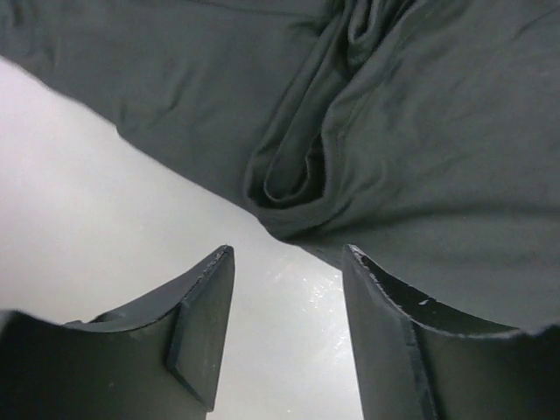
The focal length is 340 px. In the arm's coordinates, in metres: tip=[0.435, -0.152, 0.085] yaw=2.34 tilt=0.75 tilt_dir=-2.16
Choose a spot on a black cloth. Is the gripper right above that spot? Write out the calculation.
Black cloth: pixel (389, 127)
Going straight down, the gripper lands at: (302, 235)
Gap right in the image ≈ 0.045 m
Gap up in the image ≈ 0.057 m
Image right, in the arm's axes = (cos(yaw), sin(yaw)) = (cos(2.34), sin(2.34)) = (-0.696, 0.718)
Image up, in the arm's axes = (-sin(yaw), cos(yaw)) = (-0.718, -0.696)
Move = gap right × image right + gap up × image up = 0.045 × (-0.696, 0.718) + 0.057 × (-0.718, -0.696) = (-0.072, -0.007) m
Target = tip + move = (0.435, -0.152) + (-0.072, -0.007) = (0.363, -0.159) m
Distance to move = √((-0.072)² + (-0.007)²) = 0.072 m
Lined up (within 0.02 m)? 0.072 ≥ 0.02, so no
